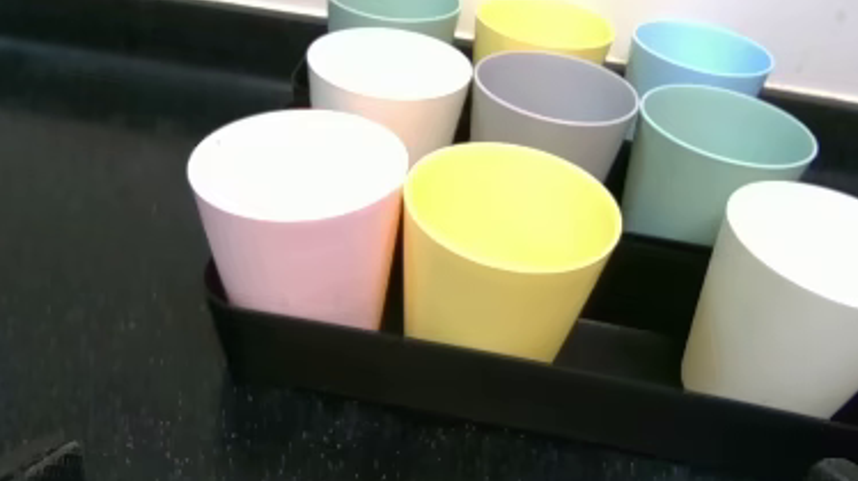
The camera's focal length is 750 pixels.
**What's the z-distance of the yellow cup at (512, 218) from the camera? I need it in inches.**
11.8 inches

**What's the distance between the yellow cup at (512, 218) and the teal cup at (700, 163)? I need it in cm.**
7.9 centimetres

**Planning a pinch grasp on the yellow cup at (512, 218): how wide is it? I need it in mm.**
67 millimetres

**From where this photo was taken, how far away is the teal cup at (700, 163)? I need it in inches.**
11.8 inches

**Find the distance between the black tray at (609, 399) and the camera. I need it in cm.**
26.4 centimetres

